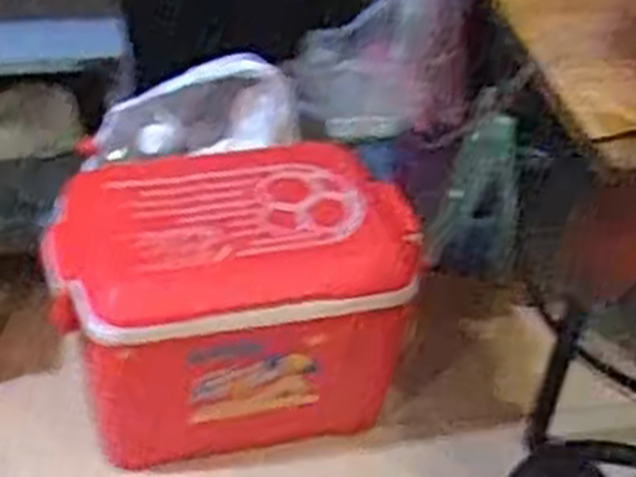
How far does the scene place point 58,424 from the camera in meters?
1.890

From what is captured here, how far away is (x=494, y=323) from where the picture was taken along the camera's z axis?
7.005ft

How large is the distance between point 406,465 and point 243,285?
1.654 feet

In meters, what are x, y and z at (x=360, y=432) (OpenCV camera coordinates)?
(0.074, 0.340, 1.935)

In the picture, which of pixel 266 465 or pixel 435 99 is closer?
pixel 266 465

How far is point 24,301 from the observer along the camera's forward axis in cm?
213.8

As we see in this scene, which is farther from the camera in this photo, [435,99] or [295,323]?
[435,99]

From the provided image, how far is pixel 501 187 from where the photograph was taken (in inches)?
86.01

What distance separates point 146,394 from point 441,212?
0.753m

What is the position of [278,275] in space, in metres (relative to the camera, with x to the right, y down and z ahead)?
(-0.063, 0.058, 1.721)

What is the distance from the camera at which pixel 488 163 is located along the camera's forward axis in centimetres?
216.1

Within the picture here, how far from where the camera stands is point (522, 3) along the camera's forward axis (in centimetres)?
218.5

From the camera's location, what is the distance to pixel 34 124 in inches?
84.44

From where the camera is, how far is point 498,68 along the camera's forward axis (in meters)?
2.126

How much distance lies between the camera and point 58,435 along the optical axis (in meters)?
1.877

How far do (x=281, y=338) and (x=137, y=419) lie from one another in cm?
26.5

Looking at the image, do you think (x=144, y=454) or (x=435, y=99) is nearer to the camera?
(x=144, y=454)

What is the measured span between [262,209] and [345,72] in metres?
0.393

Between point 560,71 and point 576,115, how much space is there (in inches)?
2.85

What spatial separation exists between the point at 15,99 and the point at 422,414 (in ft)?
3.160

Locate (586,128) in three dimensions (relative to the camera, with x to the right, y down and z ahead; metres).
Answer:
(0.406, -0.166, 1.745)
